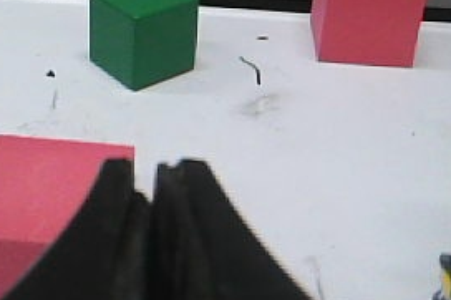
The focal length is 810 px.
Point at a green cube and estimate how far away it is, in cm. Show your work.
Pixel: (141, 19)
Opposite edges: (90, 31), (196, 31)
Size in the image = 196 - 90 = 106 px
True size: about 6.5 cm
Depth = focal length * true size / size in the image = 810 * 6.5 / 106 = 49.7 cm
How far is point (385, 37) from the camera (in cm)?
51.3
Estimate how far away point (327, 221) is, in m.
0.389
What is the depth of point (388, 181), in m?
0.419
